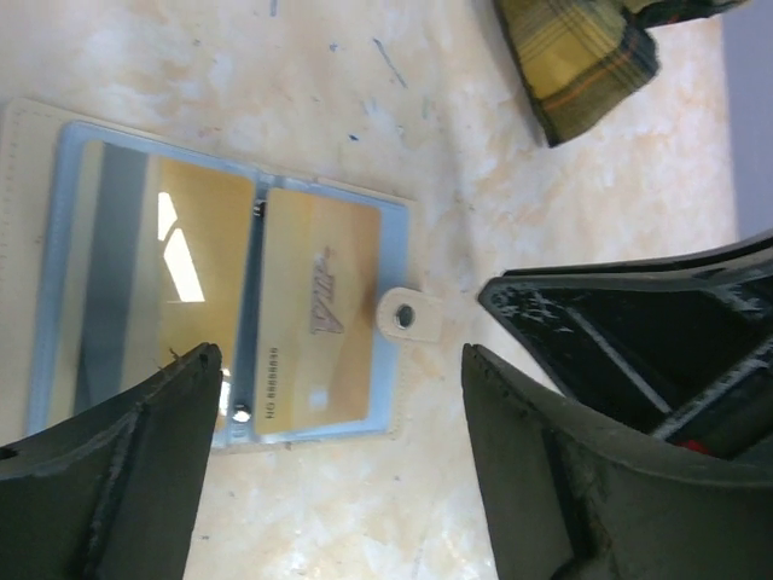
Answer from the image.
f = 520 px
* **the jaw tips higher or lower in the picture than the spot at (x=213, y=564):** higher
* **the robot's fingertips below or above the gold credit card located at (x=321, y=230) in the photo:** below
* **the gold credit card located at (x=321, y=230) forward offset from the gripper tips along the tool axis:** 6.6 cm
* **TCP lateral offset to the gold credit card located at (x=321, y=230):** 0.7 cm to the left
